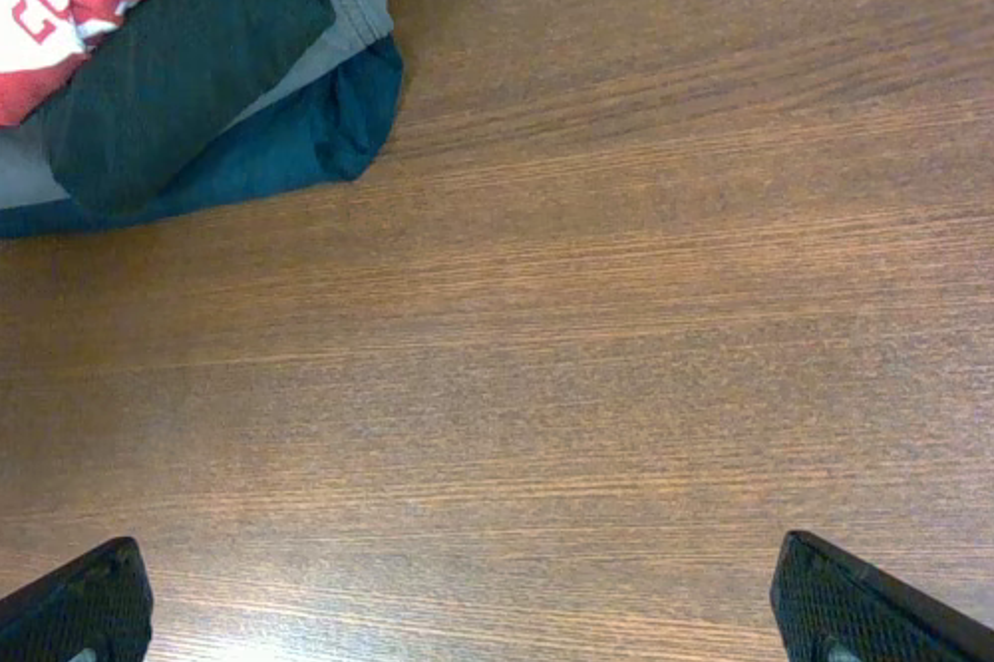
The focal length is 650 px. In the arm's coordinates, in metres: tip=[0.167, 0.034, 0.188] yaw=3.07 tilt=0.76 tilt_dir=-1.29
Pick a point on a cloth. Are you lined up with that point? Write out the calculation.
Cloth: pixel (309, 142)
Going straight down, the gripper lands at: (603, 526)
Error right in the picture ≈ -0.141 m
Error up in the picture ≈ 0.189 m
Picture right, in the arm's axes = (cos(yaw), sin(yaw)) = (cos(3.07), sin(3.07)) = (-0.997, 0.072)
Picture up, in the arm's axes = (-sin(yaw), cos(yaw)) = (-0.072, -0.997)
Move = error right × picture right + error up × picture up = -0.141 × (-0.997, 0.072) + 0.189 × (-0.072, -0.997) = (0.127, -0.199) m
Goal = tip + move = (0.167, 0.034) + (0.127, -0.199) = (0.294, -0.165) m
Length of the move = √(0.127² + (-0.199)²) = 0.236 m
Lined up (within 0.02 m)? 0.236 ≥ 0.02, so no
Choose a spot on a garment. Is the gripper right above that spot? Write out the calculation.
Garment: pixel (211, 42)
Going straight down, the gripper lands at: (603, 526)
Error right in the picture ≈ -0.151 m
Error up in the picture ≈ 0.202 m
Picture right, in the arm's axes = (cos(yaw), sin(yaw)) = (cos(3.07), sin(3.07)) = (-0.997, 0.072)
Picture up, in the arm's axes = (-sin(yaw), cos(yaw)) = (-0.072, -0.997)
Move = error right × picture right + error up × picture up = -0.151 × (-0.997, 0.072) + 0.202 × (-0.072, -0.997) = (0.136, -0.212) m
Goal = tip + move = (0.167, 0.034) + (0.136, -0.212) = (0.303, -0.178) m
Length of the move = √(0.136² + (-0.212)²) = 0.252 m
Lined up (within 0.02 m)? 0.252 ≥ 0.02, so no
